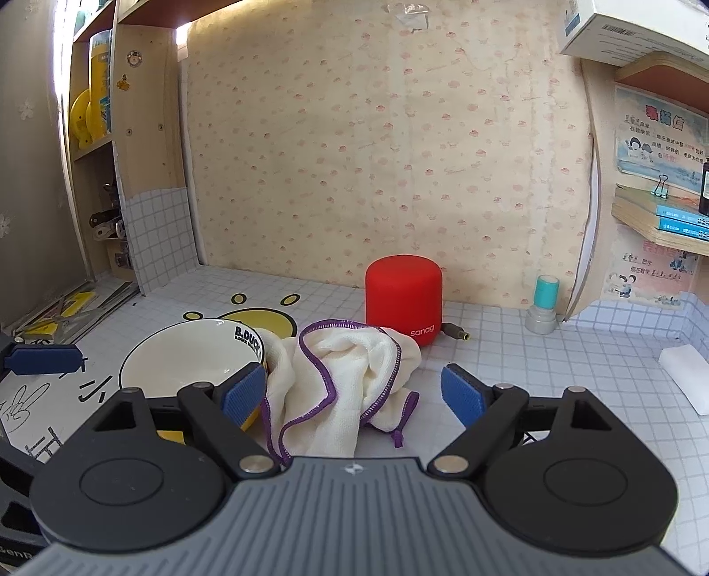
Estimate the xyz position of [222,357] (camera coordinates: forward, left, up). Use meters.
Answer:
(0.260, 0.113, -0.058)

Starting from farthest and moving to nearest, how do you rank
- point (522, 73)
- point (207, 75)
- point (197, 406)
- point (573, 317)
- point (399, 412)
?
point (207, 75) > point (573, 317) > point (522, 73) > point (399, 412) > point (197, 406)

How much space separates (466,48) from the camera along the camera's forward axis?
0.28 meters

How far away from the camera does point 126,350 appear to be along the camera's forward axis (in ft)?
1.06

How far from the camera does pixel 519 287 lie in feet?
1.26

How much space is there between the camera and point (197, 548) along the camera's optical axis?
0.105 feet

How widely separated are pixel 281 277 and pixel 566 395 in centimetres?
46.6

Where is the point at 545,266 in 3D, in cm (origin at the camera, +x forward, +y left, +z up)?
(35.7, -23.0, 2.7)

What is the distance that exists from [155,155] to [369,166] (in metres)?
0.35

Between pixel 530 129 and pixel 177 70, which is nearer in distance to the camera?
pixel 530 129

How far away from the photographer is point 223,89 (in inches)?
15.83

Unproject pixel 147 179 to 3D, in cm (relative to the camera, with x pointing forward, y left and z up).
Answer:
(42.6, 33.0, 17.4)

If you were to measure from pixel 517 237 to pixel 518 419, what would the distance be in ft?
1.08

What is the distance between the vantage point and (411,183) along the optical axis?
14.85 inches

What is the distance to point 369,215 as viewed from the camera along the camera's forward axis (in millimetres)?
417

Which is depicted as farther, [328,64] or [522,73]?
[328,64]

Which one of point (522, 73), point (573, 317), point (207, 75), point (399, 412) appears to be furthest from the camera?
point (207, 75)

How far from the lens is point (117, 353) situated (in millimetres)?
317

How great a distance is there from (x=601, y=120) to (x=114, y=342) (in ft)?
2.05

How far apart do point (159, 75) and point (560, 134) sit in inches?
22.97

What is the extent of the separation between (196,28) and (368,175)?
408mm

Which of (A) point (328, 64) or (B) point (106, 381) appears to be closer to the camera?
(B) point (106, 381)

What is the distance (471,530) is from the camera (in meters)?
0.04
